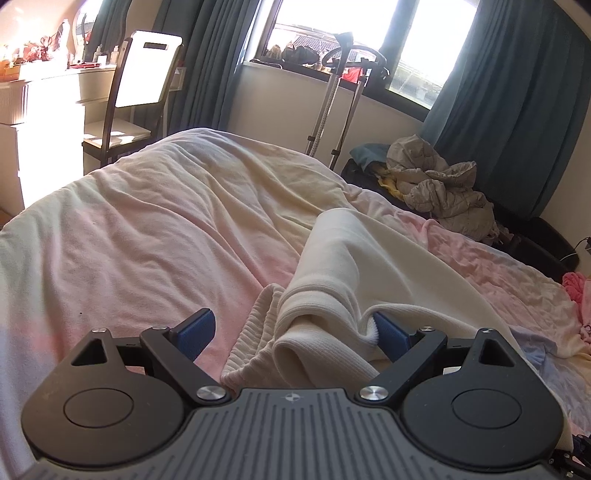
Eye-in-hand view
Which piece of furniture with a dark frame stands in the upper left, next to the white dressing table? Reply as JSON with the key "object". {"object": "chair"}
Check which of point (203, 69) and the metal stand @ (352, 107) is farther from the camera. point (203, 69)
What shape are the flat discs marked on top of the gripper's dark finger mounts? They are round.
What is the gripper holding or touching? cream-coloured fabric
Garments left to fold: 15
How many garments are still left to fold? 15 garments
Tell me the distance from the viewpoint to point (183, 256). 23 cm
